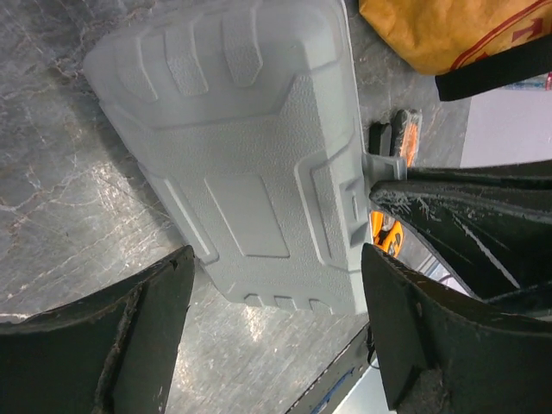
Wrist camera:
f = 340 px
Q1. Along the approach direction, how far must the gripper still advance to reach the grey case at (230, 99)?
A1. 1.6in.

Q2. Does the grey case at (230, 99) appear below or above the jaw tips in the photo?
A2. Above.

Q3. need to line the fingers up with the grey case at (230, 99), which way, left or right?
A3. Left.

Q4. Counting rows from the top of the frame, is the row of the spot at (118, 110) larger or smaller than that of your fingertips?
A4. Smaller.

